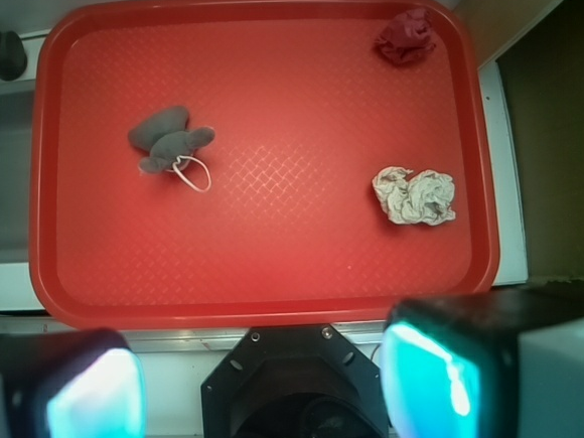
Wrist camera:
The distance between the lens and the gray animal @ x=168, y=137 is 24 cm.
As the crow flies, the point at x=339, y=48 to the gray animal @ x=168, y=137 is 18 cm.
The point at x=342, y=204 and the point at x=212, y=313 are 14 cm apart.
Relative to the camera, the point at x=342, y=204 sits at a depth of 29 cm.
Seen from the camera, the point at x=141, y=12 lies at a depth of 28 cm.
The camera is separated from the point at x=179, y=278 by 27 cm.
